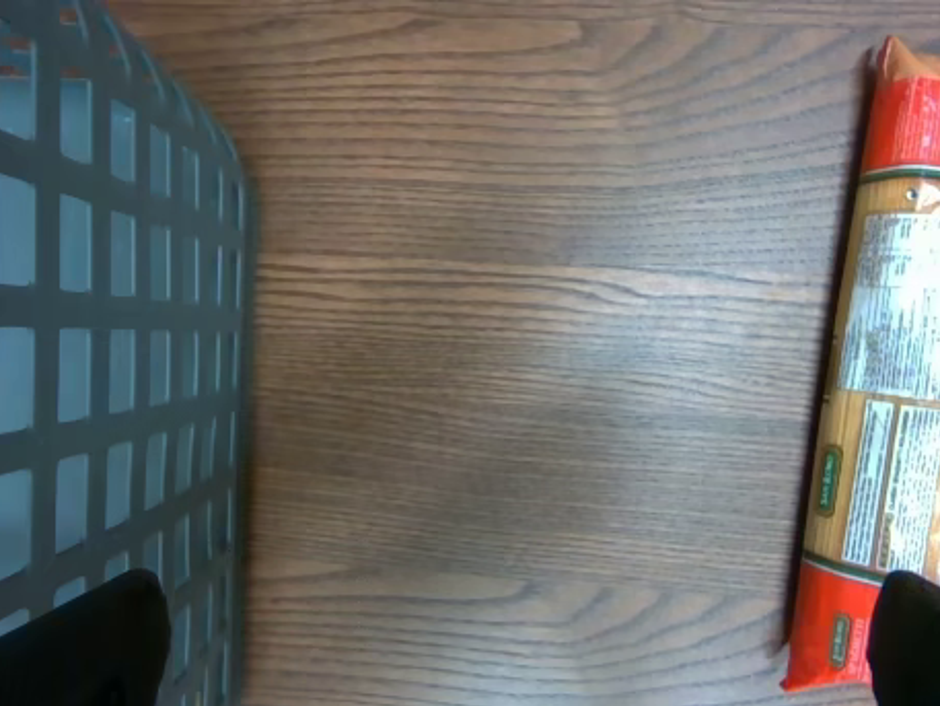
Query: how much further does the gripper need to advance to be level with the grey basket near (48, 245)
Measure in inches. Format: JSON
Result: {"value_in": 4.6}
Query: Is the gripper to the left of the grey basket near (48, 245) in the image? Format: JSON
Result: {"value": false}
